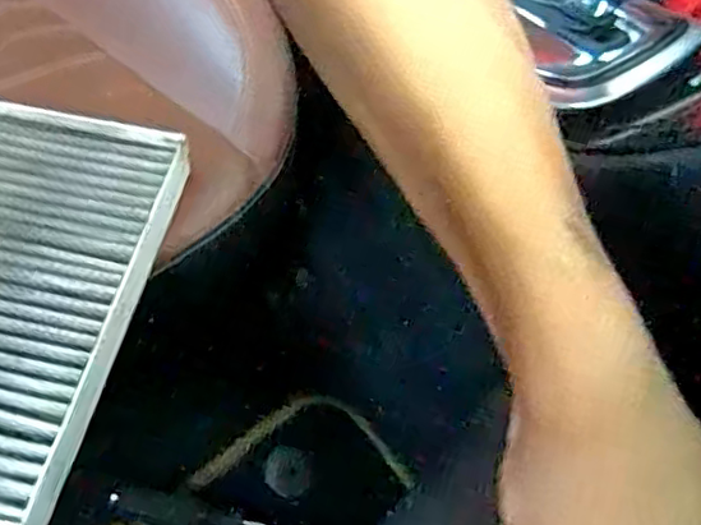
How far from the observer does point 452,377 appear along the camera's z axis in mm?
610

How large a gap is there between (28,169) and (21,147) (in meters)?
0.02

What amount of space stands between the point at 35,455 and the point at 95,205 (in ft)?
0.45

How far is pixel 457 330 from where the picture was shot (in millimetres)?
614

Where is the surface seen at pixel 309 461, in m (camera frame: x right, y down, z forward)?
(-0.035, 0.158, 0.607)

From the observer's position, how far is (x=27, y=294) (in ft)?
1.15

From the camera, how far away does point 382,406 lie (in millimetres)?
620

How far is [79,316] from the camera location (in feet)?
1.15

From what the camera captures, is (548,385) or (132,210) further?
(132,210)

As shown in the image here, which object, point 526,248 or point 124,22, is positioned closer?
point 526,248

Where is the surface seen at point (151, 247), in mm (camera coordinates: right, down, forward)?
(-107, -9, 382)

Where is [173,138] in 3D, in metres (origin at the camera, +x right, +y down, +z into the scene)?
(-0.105, -0.073, 0.416)

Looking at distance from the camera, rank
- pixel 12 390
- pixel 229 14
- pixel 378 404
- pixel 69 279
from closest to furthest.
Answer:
pixel 12 390 < pixel 69 279 < pixel 229 14 < pixel 378 404

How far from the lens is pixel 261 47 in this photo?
19.57 inches

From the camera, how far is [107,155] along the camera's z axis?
0.41 meters

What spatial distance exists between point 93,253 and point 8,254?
0.140 ft

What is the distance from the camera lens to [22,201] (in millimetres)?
384

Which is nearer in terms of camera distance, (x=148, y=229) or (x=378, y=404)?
(x=148, y=229)

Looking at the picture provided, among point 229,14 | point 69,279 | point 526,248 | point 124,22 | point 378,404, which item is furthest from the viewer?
point 378,404

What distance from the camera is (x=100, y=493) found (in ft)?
1.85

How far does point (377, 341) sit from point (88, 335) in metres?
0.32

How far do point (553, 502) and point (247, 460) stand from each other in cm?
41.4

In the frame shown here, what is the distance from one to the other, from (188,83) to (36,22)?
0.17 meters
